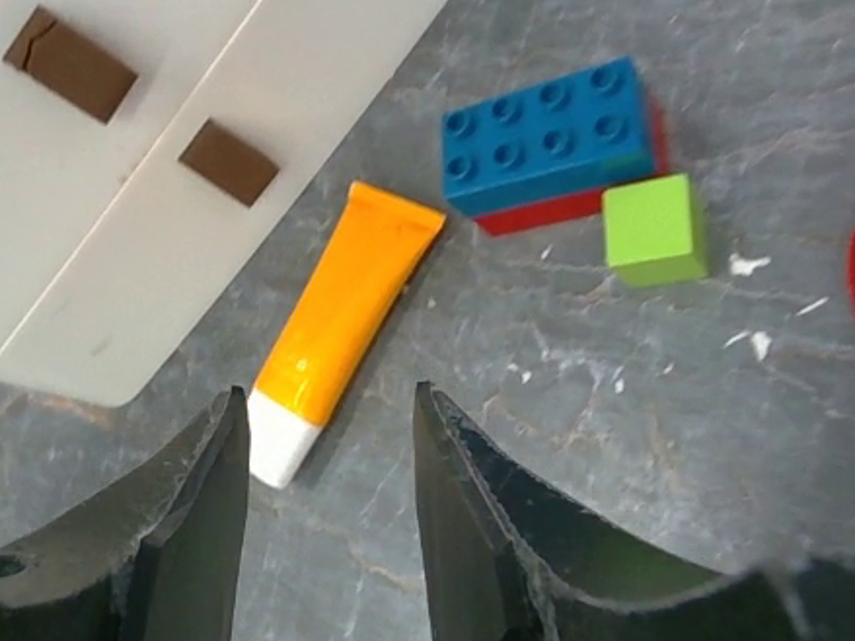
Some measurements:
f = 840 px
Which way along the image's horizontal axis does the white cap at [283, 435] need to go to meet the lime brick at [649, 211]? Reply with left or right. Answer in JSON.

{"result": "right"}

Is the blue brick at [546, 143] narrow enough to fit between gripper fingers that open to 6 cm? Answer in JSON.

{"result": true}

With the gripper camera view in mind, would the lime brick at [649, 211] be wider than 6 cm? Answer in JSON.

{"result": false}

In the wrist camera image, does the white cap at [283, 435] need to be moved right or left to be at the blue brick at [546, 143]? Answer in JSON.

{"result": "right"}

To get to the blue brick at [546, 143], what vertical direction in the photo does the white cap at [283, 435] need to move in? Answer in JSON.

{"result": "up"}

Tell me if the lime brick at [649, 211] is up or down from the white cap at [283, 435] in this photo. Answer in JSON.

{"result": "up"}

